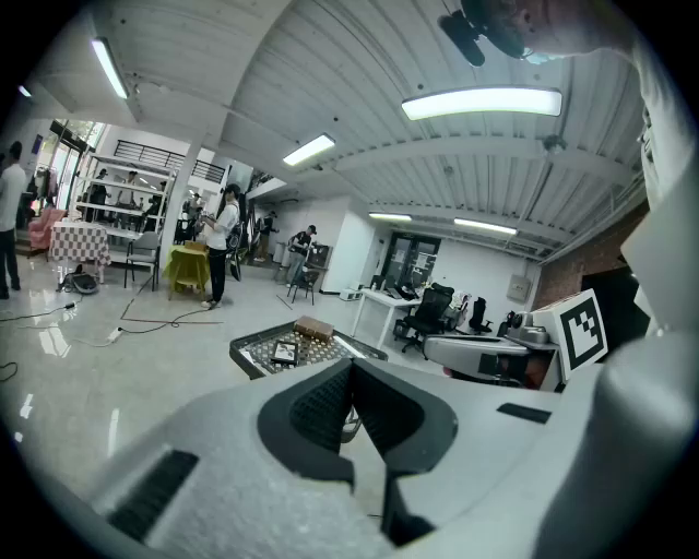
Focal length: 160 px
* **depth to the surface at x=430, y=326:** 2.35 m
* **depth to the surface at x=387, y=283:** 2.70 m
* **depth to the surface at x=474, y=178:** 1.92 m
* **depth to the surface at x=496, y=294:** 3.66 m
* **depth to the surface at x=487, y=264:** 3.88 m
